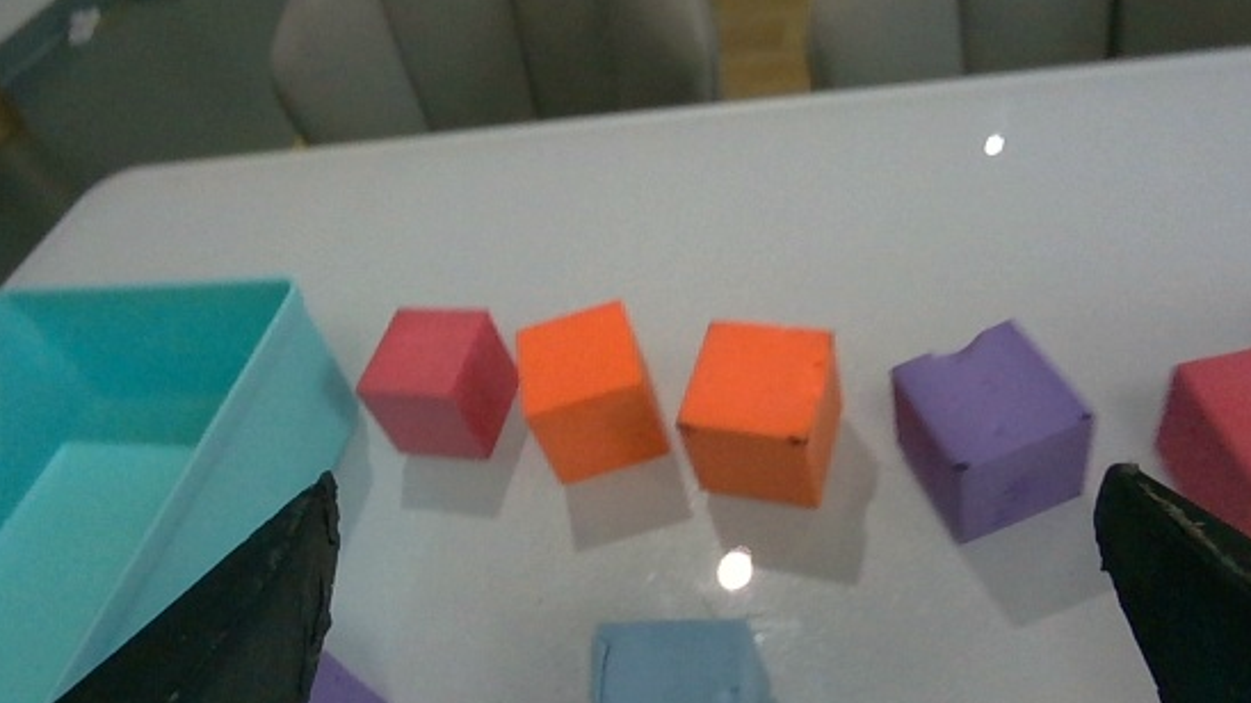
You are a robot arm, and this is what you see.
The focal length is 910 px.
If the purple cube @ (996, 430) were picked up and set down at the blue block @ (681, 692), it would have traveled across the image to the left.
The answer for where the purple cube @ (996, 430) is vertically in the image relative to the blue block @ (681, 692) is up.
